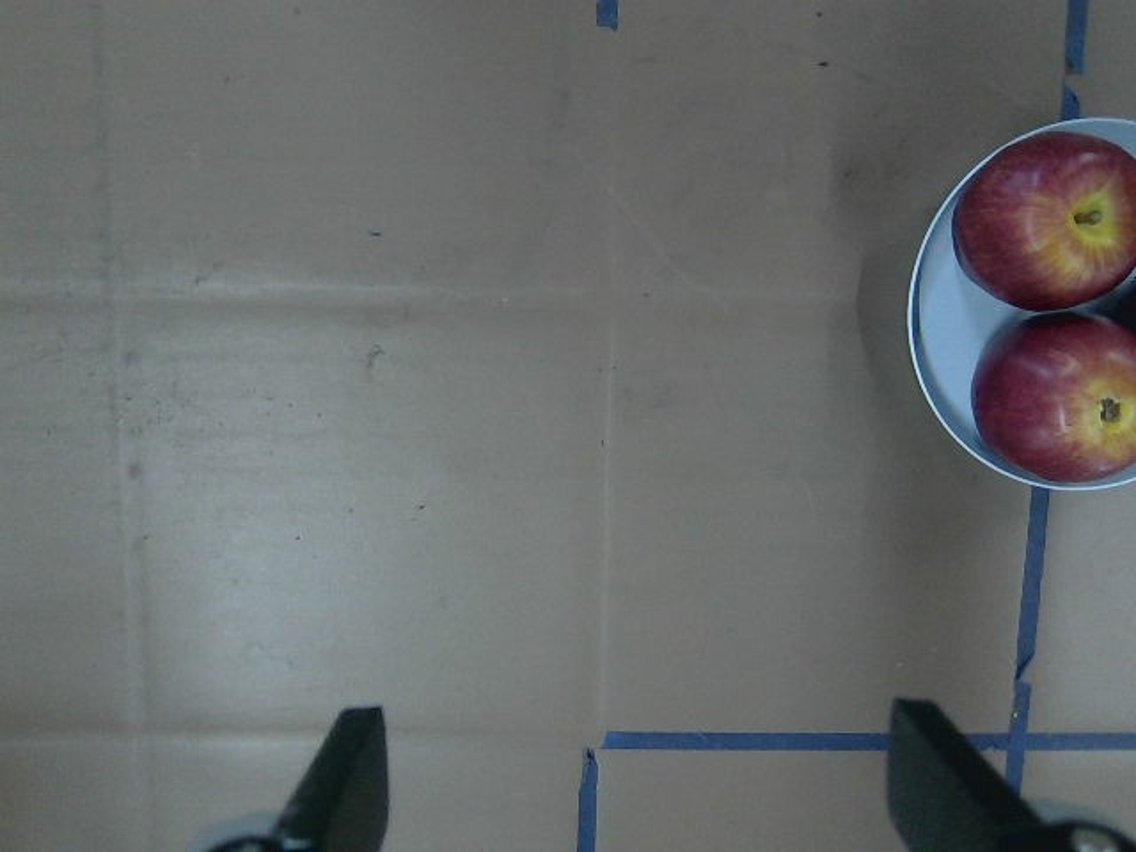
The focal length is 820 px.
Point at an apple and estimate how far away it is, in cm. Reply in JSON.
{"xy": [1042, 222], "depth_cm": 35.2}
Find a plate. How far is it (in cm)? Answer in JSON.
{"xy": [952, 315], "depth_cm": 41.7}
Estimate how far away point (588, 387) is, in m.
0.42
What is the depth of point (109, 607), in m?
0.43
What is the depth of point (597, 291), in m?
0.42
